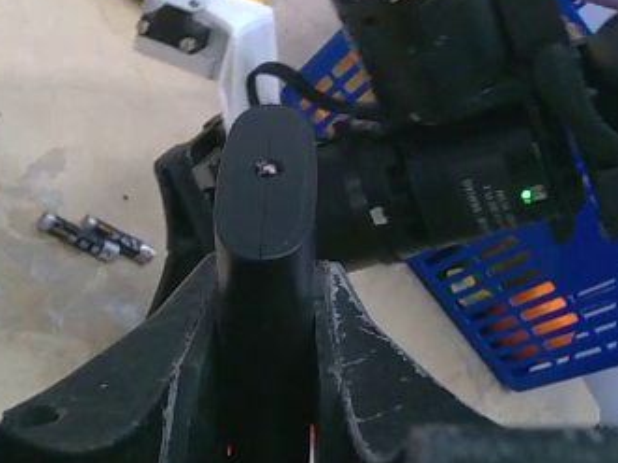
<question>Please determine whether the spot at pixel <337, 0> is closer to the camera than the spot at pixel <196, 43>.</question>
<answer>Yes.</answer>
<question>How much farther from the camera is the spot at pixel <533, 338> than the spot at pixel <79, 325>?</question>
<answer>25.0 cm.</answer>
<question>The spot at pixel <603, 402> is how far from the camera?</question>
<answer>82.7 cm.</answer>
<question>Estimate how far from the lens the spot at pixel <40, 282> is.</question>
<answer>34.6 cm.</answer>
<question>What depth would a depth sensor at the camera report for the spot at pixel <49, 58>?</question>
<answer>42.2 cm.</answer>
